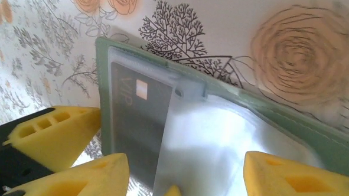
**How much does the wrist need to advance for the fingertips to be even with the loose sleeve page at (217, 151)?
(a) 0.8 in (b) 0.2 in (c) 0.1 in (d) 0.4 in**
a

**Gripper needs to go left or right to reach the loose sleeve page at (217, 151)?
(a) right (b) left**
a

